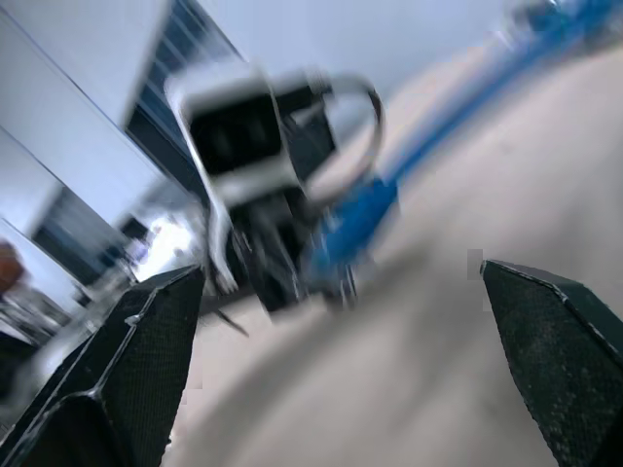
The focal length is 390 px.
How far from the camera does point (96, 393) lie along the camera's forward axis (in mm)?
57

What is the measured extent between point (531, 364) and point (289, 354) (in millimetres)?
248

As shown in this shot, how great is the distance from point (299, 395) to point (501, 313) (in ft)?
0.663

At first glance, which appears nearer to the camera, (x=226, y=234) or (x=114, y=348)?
(x=114, y=348)

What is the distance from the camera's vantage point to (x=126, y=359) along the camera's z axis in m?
0.063

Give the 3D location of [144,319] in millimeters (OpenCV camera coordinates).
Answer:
(-29, 16, 69)

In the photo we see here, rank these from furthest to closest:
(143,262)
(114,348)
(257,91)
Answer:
(143,262) → (257,91) → (114,348)

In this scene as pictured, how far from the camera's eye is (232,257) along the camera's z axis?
0.195m

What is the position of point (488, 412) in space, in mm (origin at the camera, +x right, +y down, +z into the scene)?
(78, 77, 163)

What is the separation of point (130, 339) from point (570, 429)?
3.10 inches

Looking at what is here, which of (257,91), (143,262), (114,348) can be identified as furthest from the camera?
(143,262)

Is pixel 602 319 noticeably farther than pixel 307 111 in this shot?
No

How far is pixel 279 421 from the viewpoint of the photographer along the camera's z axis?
258mm

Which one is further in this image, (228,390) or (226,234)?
(228,390)

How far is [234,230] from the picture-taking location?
0.182 meters

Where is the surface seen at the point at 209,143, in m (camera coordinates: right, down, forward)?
(-0.044, -0.041, 0.177)

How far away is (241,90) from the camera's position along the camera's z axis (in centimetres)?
17.1

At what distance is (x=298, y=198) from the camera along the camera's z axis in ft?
0.592

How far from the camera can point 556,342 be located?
0.071 m

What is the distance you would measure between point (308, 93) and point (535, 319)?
14.8cm

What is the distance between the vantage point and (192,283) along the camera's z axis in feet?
0.301
